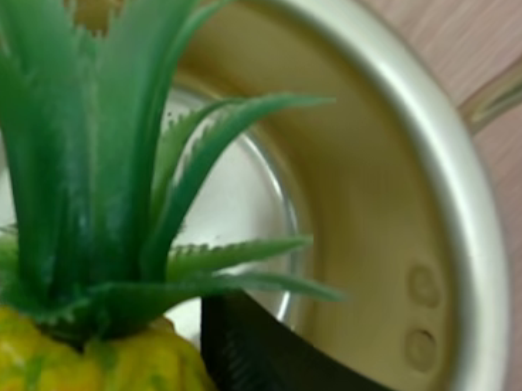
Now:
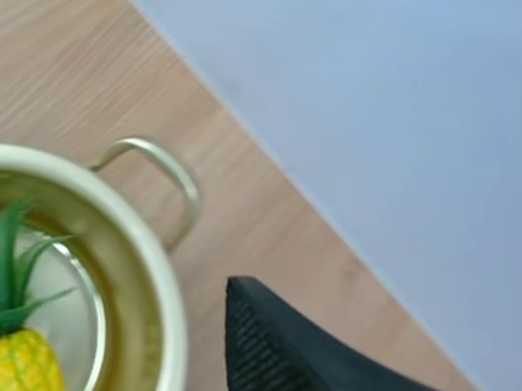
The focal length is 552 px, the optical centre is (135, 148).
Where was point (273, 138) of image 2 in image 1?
out of view
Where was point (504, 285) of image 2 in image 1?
out of view
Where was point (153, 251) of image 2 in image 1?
[451, 139]
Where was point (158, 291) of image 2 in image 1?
[458, 220]
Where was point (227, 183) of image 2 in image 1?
out of view
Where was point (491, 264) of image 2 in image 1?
out of view
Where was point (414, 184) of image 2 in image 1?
out of view
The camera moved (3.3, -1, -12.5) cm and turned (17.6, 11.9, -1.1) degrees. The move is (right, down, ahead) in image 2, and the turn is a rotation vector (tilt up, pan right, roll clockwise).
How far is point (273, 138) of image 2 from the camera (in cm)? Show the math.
In image 1: out of view, so can't triangulate
Depth ≈ 35.3 cm
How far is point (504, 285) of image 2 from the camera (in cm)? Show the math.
In image 1: out of view, so can't triangulate
Depth ≈ 28.4 cm
